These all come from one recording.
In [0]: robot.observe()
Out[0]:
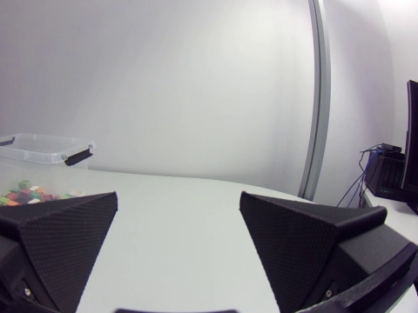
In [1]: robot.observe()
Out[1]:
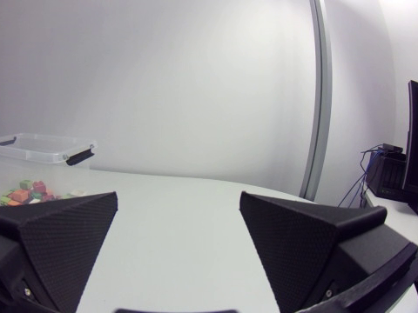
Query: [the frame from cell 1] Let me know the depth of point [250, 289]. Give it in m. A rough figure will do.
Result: 0.26 meters
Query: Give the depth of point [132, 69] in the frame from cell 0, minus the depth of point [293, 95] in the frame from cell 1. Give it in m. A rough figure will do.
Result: -0.17 meters
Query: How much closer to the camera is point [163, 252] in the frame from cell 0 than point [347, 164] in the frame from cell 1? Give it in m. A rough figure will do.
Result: 0.70 meters
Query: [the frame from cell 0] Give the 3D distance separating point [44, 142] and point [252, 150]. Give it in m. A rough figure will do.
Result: 0.79 meters
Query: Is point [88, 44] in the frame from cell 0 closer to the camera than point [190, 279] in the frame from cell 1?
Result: No
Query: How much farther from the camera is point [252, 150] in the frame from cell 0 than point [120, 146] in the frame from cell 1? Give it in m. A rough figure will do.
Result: 0.13 meters
